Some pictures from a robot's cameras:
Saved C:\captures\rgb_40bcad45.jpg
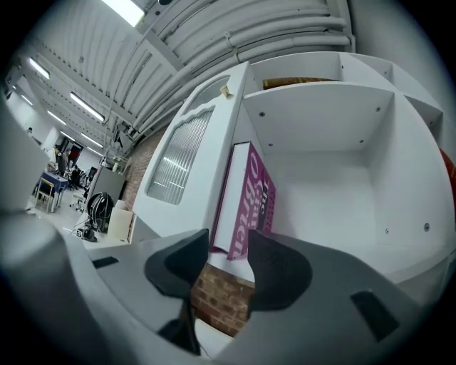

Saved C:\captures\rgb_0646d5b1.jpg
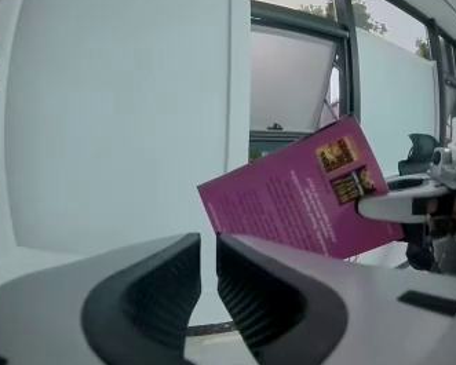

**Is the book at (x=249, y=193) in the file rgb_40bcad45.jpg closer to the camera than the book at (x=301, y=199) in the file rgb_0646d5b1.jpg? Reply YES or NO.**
YES

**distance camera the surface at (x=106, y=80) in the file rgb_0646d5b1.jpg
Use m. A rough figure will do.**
0.68

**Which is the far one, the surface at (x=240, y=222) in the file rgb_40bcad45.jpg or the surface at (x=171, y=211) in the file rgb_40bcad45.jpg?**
surface at (x=171, y=211) in the file rgb_40bcad45.jpg

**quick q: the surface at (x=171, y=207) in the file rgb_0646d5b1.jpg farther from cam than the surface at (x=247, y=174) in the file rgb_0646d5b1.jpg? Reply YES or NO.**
YES

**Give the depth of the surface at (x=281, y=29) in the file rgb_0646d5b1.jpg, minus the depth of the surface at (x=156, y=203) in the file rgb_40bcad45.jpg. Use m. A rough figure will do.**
0.91

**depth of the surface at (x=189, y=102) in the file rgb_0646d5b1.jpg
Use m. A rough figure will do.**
0.80

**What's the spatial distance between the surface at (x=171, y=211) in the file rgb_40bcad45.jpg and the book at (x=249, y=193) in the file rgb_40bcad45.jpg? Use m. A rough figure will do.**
0.13

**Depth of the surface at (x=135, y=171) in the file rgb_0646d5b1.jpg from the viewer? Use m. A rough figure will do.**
0.81

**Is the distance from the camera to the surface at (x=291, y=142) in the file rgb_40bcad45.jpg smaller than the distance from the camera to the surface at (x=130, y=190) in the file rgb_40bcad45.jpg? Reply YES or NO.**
YES

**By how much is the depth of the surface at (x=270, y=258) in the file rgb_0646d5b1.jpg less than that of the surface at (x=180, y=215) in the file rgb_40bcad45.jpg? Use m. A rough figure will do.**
0.06

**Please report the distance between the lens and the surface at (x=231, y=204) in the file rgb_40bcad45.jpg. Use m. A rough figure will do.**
0.13

